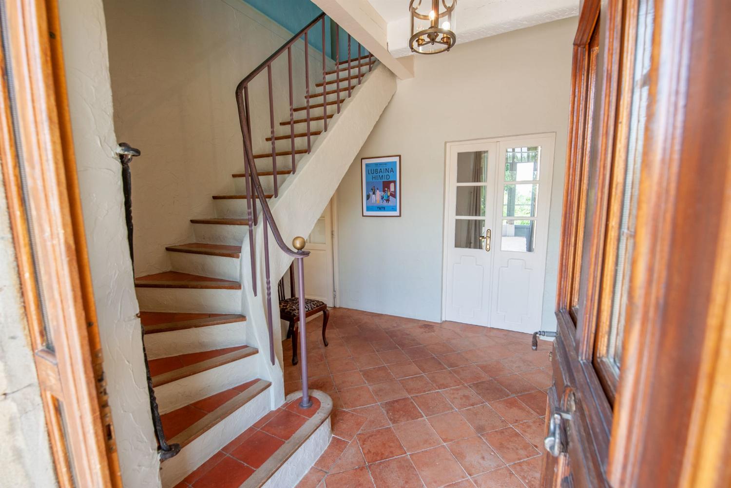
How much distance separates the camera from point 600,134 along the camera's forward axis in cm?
66

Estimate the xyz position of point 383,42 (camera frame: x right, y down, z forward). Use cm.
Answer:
(16, -176, 268)

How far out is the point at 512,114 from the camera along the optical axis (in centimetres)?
314

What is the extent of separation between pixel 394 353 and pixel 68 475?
2520 millimetres

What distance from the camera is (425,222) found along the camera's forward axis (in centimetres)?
368

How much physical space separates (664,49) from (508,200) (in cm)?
330

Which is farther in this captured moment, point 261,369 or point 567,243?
point 261,369

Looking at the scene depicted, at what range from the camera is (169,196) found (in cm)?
261

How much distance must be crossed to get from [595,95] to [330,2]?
1976mm

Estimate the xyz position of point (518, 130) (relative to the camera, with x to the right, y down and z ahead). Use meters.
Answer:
(1.55, -1.15, 3.12)

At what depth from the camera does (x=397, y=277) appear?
12.9 feet

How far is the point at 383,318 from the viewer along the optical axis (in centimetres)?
393

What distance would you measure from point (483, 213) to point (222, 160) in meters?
2.81

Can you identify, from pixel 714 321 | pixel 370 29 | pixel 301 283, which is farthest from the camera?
pixel 370 29

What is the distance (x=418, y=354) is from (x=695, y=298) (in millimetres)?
2964

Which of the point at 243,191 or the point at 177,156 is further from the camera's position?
the point at 243,191

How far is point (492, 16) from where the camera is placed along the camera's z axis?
7.64 ft

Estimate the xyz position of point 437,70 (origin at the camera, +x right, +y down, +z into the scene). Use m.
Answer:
(0.80, -1.92, 3.41)

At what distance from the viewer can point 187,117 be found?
2701mm

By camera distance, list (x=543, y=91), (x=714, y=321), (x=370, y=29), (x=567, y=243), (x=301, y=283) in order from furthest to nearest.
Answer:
(x=543, y=91)
(x=370, y=29)
(x=301, y=283)
(x=567, y=243)
(x=714, y=321)

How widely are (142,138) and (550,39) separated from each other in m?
3.68

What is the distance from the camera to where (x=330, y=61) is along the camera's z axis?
4352mm

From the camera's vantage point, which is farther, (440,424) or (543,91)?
(543,91)
